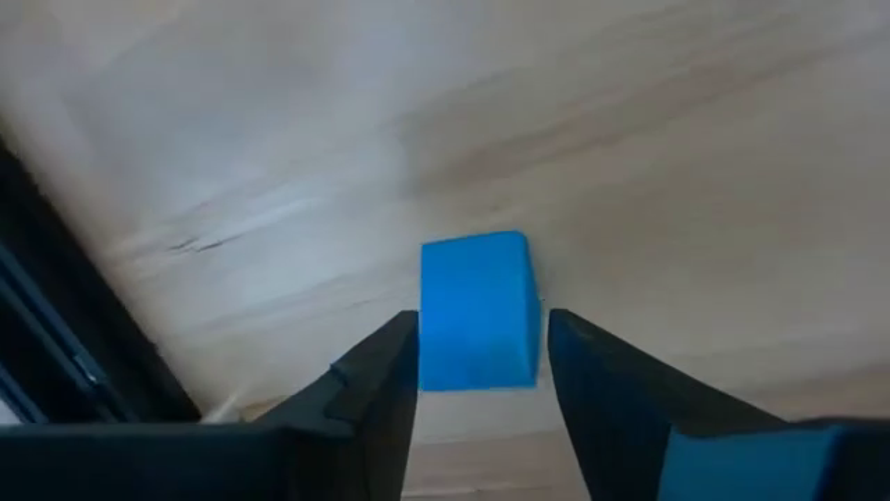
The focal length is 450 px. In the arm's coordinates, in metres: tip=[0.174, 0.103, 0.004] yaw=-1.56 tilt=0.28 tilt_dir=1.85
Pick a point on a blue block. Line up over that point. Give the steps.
Blue block: at (476, 309)
Going straight down, the gripper lands at: (492, 326)
Gap right in the picture ≈ -0.005 m
Gap up in the picture ≈ 0.002 m
Picture right, in the arm's axes = (cos(yaw), sin(yaw)) = (cos(-1.56), sin(-1.56)) = (0.011, -1.000)
Picture up, in the arm's axes = (-sin(yaw), cos(yaw)) = (1.000, 0.011)
Move = gap right × picture right + gap up × picture up = -0.005 × (0.011, -1.000) + 0.002 × (1.000, 0.011) = (0.002, 0.005) m
Goal = tip + move = (0.174, 0.103) + (0.002, 0.005) = (0.176, 0.108) m
Length of the move = √(0.002² + 0.005²) = 0.005 m
Lined up to begin with (within 0.02 m)? 0.005 < 0.02, so yes
